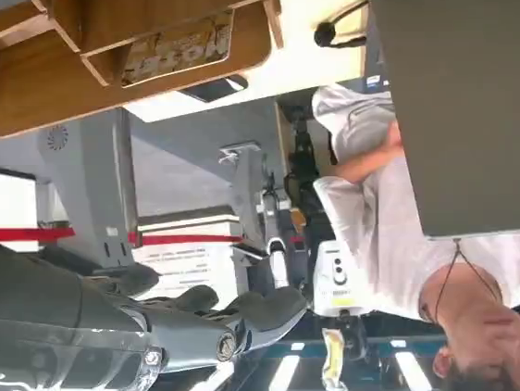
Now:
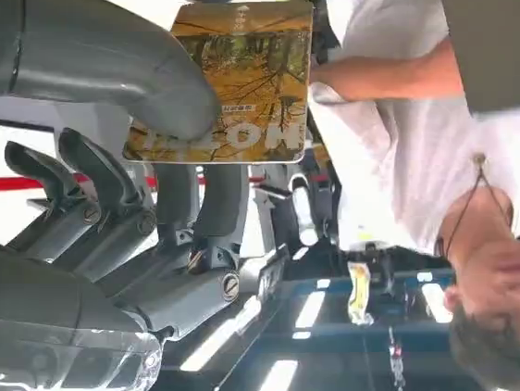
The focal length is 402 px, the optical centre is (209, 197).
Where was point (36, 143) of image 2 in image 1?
[17, 190]
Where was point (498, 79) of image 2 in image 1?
[445, 208]
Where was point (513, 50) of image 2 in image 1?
[457, 185]
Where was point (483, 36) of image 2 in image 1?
[433, 170]
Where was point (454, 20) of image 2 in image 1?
[411, 154]
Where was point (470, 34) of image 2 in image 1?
[424, 168]
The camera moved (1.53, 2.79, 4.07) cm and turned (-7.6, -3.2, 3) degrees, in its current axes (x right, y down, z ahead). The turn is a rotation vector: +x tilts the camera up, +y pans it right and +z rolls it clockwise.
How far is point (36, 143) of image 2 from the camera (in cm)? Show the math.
Match in image 1: (17, 190)
Lens distortion: small
Without the rotation = (17, 190) rotated by (7.6, 3.2, -3) degrees = (41, 146)
Shift in x = 41 - 36 = 5 px, too small to triangulate
Depth by eye ≈ 332.6 cm
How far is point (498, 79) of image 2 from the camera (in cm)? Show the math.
Match in image 1: (445, 208)
Lens distortion: small
Without the rotation = (445, 208) rotated by (7.6, 3.2, -3) degrees = (477, 140)
Shift in y = 140 - 79 = 61 px
Pixels from centre = 140 - 197 = -57 px
Depth = (focal length * move down - pixels from centre * move ahead) / shift = (402 * 2.79 - (-57) * 4.07) / 61 = (1121.58 - (-231.99)) / 61 = 1353.57 / 61 = 22.2 cm
